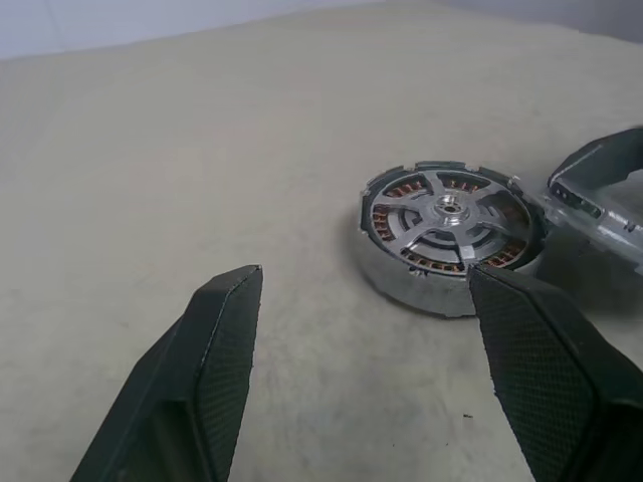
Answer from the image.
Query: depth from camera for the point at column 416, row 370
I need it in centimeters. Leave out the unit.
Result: 15.4
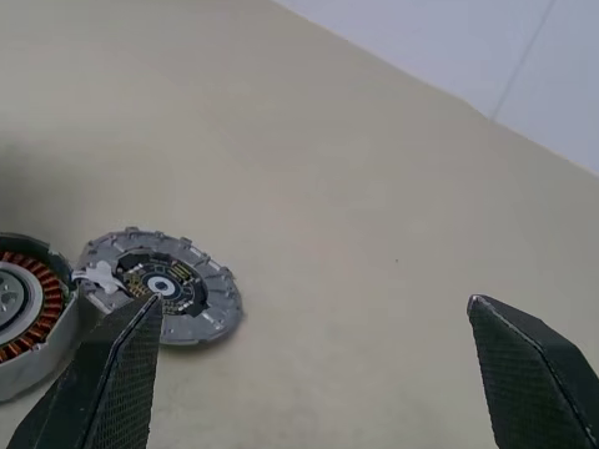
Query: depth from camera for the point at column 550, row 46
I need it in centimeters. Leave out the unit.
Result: 61.0
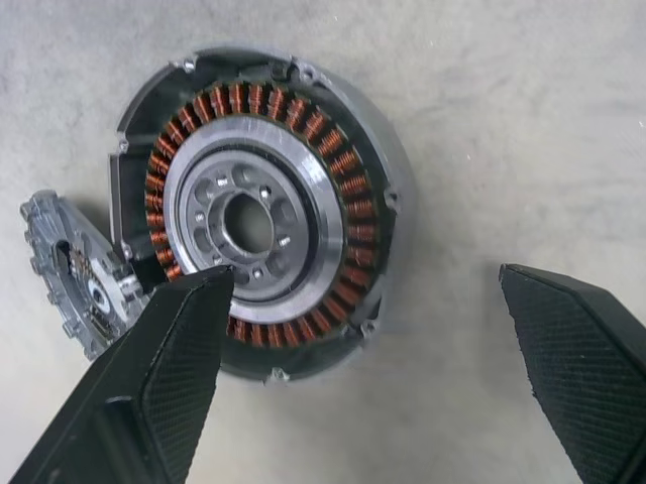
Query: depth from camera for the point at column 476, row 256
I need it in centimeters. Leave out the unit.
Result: 10.0
